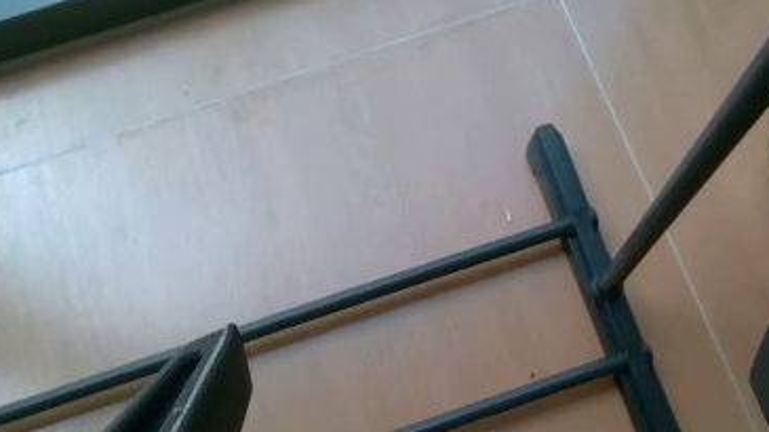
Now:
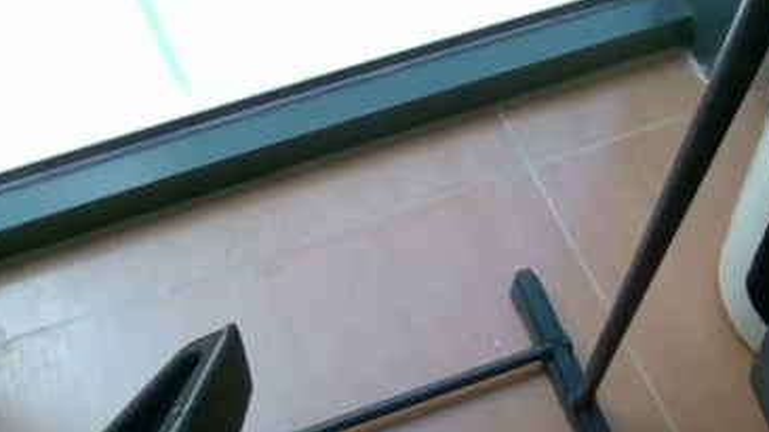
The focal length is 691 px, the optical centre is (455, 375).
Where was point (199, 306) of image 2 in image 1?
[154, 160]
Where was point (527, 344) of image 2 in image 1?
[545, 218]
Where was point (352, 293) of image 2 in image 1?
[338, 148]
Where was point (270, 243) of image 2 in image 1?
[238, 81]
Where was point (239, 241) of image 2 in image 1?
[199, 77]
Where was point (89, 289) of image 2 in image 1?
[20, 134]
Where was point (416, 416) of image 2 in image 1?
[411, 299]
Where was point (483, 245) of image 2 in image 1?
[496, 91]
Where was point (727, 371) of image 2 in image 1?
out of view
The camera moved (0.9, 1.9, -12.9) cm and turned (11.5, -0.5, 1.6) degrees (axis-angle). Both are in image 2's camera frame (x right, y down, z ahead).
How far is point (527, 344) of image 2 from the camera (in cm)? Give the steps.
Match in image 1: (545, 218)
Lens distortion: small
Without the rotation = (545, 218) rotated by (-11.5, 0.5, -1.6) degrees = (546, 357)
Parallax in x = 546 - 527 = 19 px
Pixels from centre = 546 - 455 = 91 px
Depth = (focal length * move right - pixels from centre * move ahead) / parallax = (691 * 0.9 - 91 * (-12.9)) / 19 = (621.9 - (-1173.9)) / 19 = 1795.8 / 19 = 94.5 cm
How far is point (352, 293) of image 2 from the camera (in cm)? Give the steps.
Match in image 1: (338, 148)
Lens distortion: small
Without the rotation = (338, 148) rotated by (-11.5, 0.5, -1.6) degrees = (345, 297)
Parallax in x = 345 - 352 = -7 px, too small to triangulate
Estimated depth ≈ 98.8 cm
